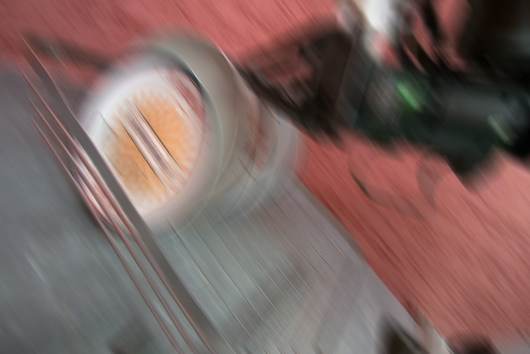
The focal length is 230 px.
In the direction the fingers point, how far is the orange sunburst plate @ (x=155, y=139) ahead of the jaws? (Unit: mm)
around 199 millimetres
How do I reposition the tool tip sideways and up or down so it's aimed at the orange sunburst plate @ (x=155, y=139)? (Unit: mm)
122 millimetres left, 33 millimetres up
